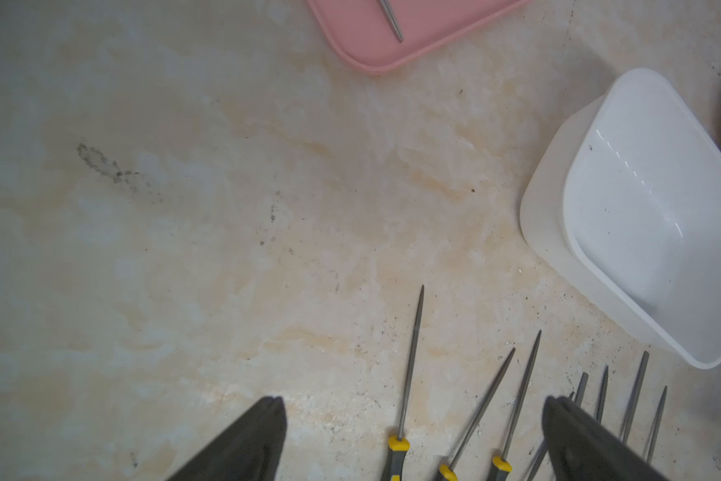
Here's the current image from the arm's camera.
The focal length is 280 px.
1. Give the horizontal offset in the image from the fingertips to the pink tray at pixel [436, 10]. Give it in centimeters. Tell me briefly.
Probably 2.8 centimeters to the right.
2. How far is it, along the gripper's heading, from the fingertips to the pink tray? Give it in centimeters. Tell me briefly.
22.1 centimeters from the fingertips.
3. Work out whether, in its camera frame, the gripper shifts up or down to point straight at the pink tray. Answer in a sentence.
Move up in the image.
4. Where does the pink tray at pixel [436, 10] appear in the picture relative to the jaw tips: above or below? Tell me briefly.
The pink tray at pixel [436, 10] appears above the jaw tips in the picture.
